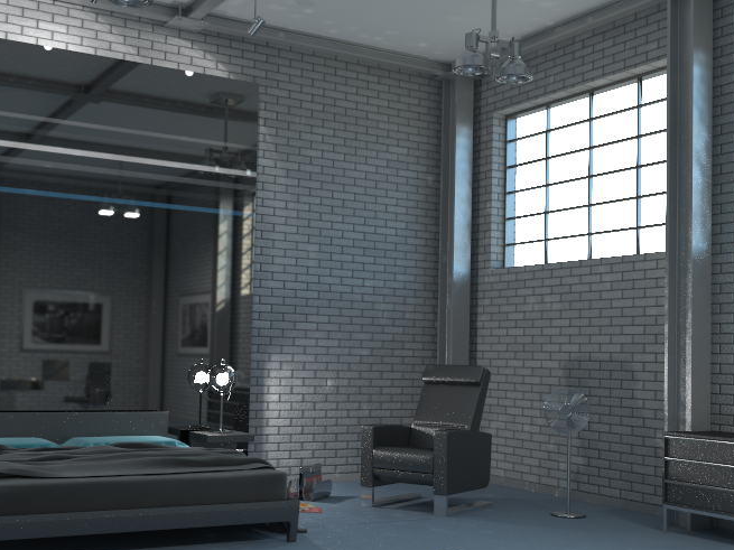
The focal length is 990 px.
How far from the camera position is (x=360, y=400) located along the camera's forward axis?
920 cm

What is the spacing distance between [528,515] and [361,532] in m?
1.54

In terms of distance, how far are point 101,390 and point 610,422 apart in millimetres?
4071

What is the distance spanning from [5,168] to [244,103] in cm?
212

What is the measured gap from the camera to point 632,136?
830 centimetres

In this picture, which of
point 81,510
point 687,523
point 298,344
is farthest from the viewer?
point 298,344

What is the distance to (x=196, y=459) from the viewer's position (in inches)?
239

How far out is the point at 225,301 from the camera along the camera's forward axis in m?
8.39

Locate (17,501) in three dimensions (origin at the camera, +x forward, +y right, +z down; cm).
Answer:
(519, -186, 120)

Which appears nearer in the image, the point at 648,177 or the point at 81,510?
the point at 81,510

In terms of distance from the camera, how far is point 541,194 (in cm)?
921

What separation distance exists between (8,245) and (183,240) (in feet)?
4.63

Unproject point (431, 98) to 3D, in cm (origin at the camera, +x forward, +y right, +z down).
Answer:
(983, 63, -173)

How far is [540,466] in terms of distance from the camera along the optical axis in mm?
8672

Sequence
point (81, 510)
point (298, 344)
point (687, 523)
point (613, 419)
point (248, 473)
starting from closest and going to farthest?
point (81, 510)
point (248, 473)
point (687, 523)
point (613, 419)
point (298, 344)

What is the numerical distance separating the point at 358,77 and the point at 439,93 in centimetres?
94

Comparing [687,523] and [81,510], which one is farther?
[687,523]

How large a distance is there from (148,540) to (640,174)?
15.9ft

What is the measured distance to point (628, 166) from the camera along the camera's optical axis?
8.32 metres

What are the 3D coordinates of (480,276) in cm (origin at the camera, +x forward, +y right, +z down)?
(958, 108, 1)

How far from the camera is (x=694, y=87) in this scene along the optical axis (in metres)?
7.17

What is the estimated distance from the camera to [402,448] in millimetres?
7437

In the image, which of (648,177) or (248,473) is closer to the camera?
(248,473)
